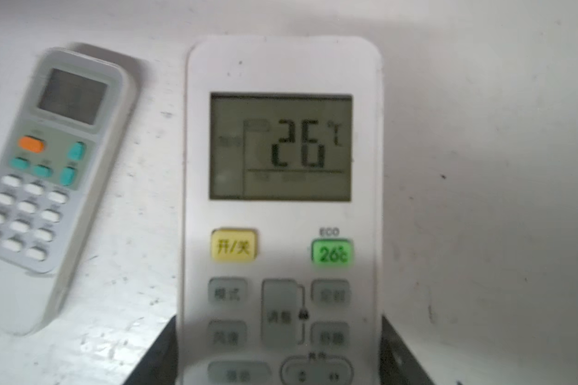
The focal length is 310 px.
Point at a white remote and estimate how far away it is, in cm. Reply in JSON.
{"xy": [279, 327], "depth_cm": 7.9}
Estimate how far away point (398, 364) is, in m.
0.071
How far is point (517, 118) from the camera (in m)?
0.164
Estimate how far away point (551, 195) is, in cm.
15.7
